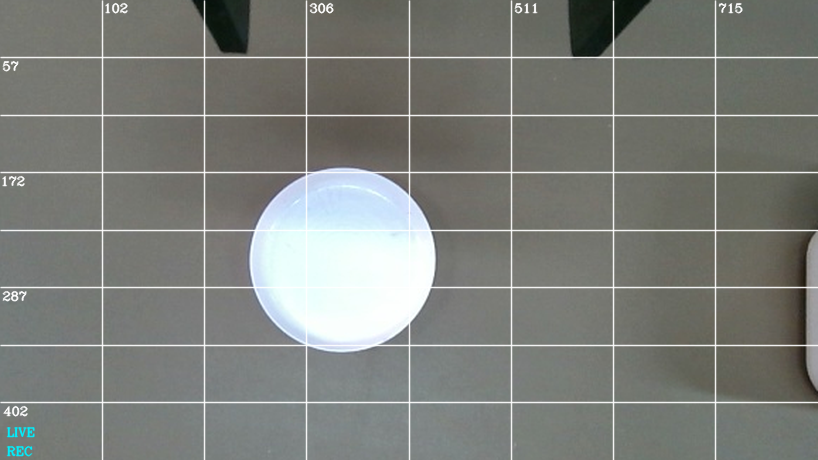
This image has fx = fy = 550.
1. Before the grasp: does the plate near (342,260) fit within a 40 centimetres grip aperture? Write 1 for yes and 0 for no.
1
